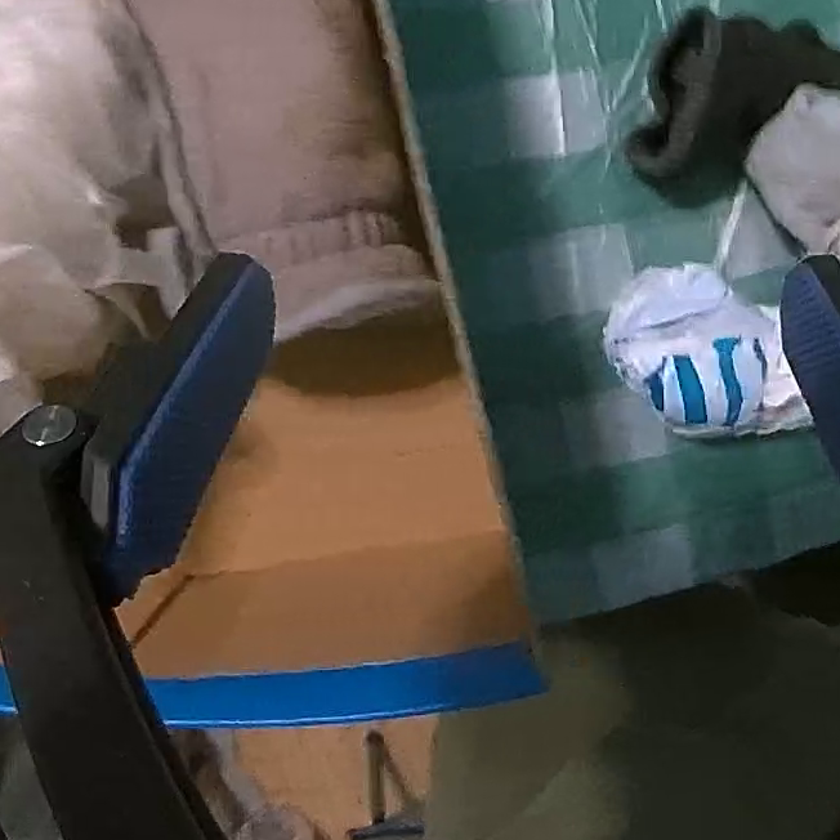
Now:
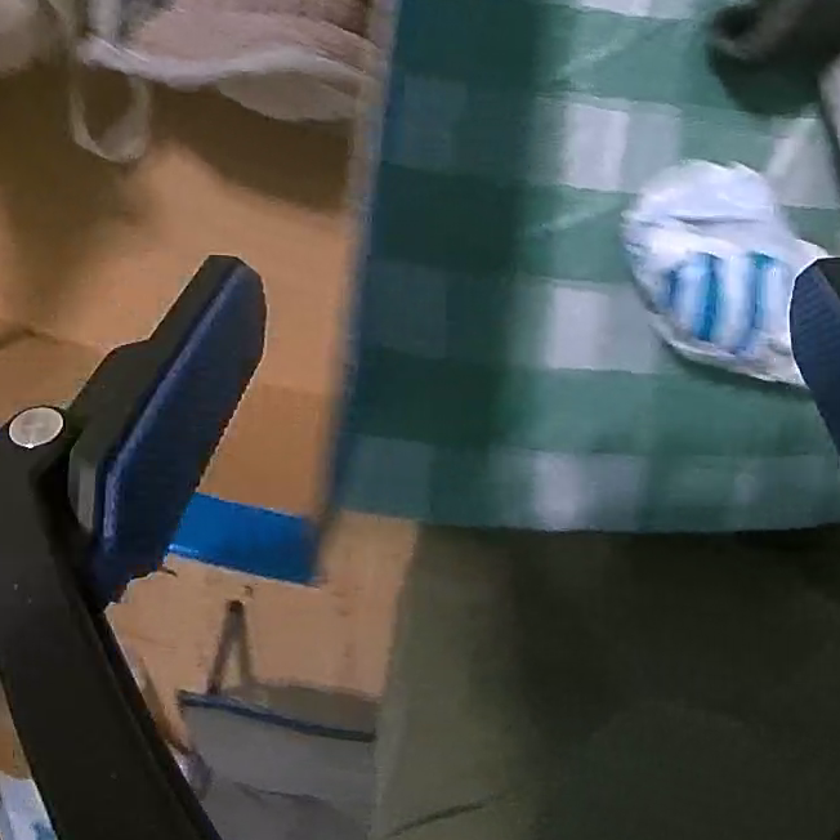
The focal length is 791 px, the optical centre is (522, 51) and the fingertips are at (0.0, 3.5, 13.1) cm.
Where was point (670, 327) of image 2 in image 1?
[668, 419]
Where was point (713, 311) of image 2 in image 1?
[698, 399]
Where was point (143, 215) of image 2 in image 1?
[253, 448]
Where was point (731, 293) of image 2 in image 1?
[708, 381]
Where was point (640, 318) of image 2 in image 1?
[645, 413]
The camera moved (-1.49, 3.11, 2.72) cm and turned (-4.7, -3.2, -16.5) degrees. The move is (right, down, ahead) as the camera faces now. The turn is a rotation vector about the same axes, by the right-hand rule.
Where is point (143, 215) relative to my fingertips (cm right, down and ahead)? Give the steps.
In image 1: (253, 448)
Lens distortion: too large to triangulate
Depth by eye: about 23.6 cm
Right of the camera: about -12.5 cm
Down from the camera: about 5.4 cm
From the fingertips = (right, down, depth) - fingertips = (-12.5, 5.4, 23.6) - (0.0, 3.5, 13.1) = (-12.5, 1.9, 10.5) cm
Is that point where the fingertips would close? no
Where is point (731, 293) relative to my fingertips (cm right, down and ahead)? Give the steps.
In image 1: (708, 381)
Lens distortion: large, but it mostly cancels out here
Without the rotation = (708, 381) rotated by (4.7, 3.2, 16.5) degrees = (657, 355)
Disparity in x = 657 - 731 = -74 px
Pixels from centre = 657 - 522 = 135 px
Depth = (focal length * move right - pixels from centre * move ahead) / disparity = (791 * (-1.49) - 135 * 2.72) / (-74) = (-1178.59 - 367.2) / (-74) = -1545.79 / (-74) = 20.9 cm
Right of the camera: about 5.8 cm
Down from the camera: about 6.8 cm
From the fingertips = (right, down, depth) - fingertips = (5.8, 6.8, 20.9) - (0.0, 3.5, 13.1) = (5.8, 3.3, 7.8) cm
Is that point where the fingertips would close? no
